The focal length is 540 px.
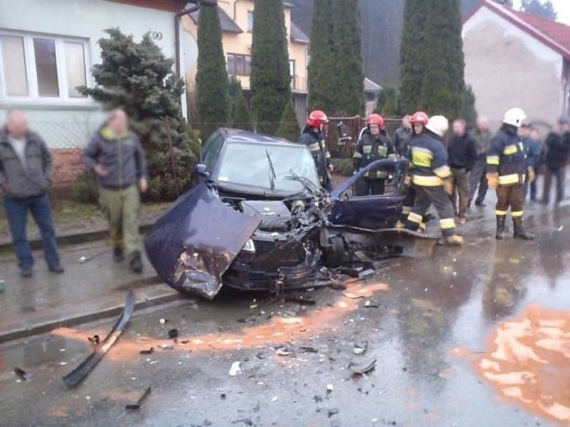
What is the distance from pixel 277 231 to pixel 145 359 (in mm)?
1962

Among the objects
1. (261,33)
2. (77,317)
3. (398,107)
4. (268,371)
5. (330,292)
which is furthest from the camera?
(261,33)

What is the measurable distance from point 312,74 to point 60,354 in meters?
14.9

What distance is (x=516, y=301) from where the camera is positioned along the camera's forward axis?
5973 millimetres

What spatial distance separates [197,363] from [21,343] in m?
1.63

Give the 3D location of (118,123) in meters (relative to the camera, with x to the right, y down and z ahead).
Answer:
(-2.01, -1.08, 6.57)

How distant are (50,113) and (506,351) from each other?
8685 mm

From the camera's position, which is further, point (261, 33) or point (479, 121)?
point (261, 33)

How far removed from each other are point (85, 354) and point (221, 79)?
2287cm

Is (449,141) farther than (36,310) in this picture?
Yes

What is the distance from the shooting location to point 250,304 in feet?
19.1

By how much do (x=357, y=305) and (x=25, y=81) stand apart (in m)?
7.57

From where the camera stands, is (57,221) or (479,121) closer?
(57,221)

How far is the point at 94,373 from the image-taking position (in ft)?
13.8

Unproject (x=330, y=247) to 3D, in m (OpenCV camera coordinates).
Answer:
(0.57, 0.42, 6.75)

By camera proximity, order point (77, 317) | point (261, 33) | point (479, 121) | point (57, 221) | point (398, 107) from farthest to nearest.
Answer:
point (261, 33) → point (398, 107) → point (479, 121) → point (57, 221) → point (77, 317)

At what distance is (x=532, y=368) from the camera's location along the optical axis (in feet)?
14.3

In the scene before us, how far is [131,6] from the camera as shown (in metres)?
10.8

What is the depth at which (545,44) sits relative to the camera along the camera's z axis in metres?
21.7

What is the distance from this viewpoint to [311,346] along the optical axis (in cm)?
479

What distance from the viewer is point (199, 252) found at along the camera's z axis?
549 centimetres

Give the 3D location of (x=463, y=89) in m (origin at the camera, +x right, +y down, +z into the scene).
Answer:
(5.46, -3.77, 16.61)

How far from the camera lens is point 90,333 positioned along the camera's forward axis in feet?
16.4
